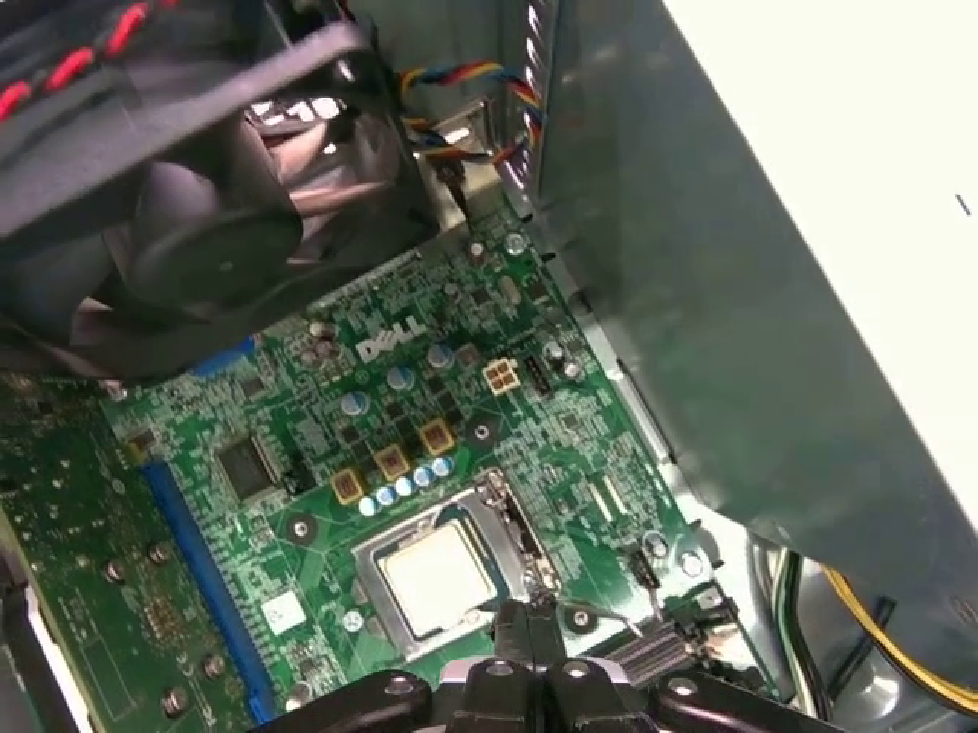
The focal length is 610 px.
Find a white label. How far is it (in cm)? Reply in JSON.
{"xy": [405, 332], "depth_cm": 22.5}
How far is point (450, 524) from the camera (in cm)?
21.4
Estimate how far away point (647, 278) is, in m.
0.151
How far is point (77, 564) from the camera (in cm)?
16.5
